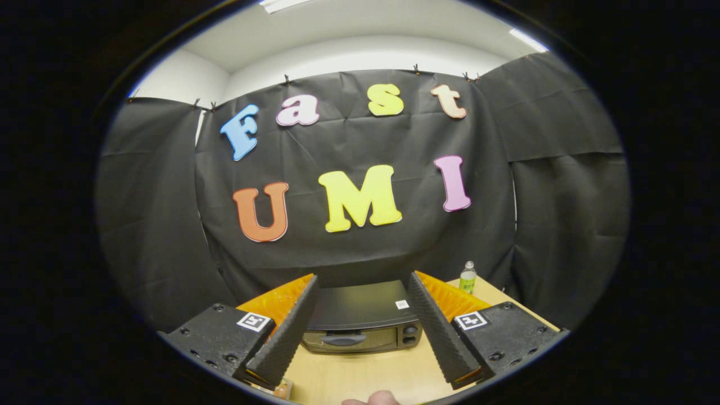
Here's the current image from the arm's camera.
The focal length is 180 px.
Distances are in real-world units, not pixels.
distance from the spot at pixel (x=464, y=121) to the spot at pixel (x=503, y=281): 1206 millimeters
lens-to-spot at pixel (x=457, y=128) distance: 838 millimeters
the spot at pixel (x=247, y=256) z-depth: 725 millimeters
